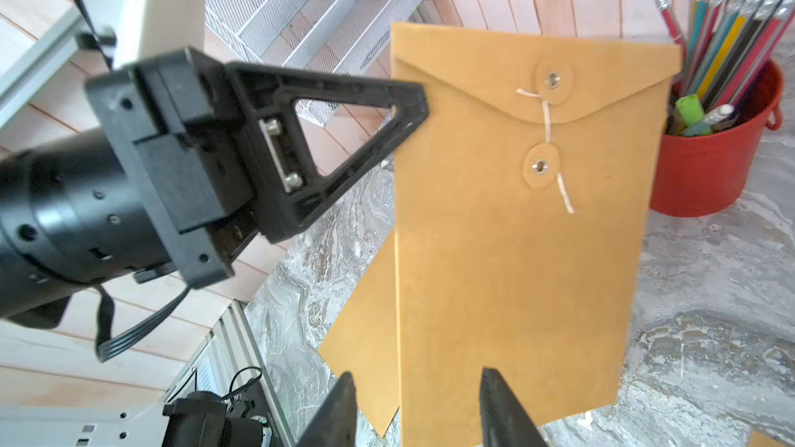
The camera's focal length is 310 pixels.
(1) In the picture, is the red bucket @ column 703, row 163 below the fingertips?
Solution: No
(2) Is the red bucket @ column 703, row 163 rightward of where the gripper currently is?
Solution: Yes
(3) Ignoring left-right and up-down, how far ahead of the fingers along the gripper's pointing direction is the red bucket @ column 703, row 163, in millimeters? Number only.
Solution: 185
